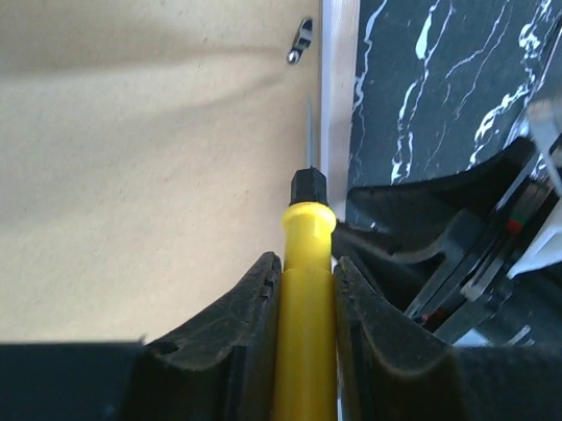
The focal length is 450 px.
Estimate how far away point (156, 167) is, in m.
0.211
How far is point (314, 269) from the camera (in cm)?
12.4
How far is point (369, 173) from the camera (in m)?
0.321
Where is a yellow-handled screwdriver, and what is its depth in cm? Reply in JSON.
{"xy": [303, 404], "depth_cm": 9.2}
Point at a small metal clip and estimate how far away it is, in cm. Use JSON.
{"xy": [303, 32], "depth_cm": 20.5}
